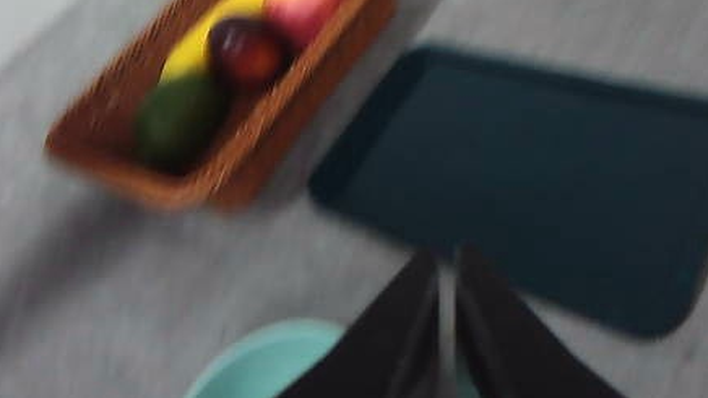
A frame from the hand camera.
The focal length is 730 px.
Using clock directions with 12 straight ahead, is the avocado nearer 9 o'clock or 3 o'clock for someone in front of the camera facing it?
(1) 9 o'clock (2) 3 o'clock
Answer: 2
To fill a windowsill from end to end, which would you need a greater number of, the avocado or the wicker basket at pixel (93, 137)?
(1) the avocado (2) the wicker basket
Answer: 1
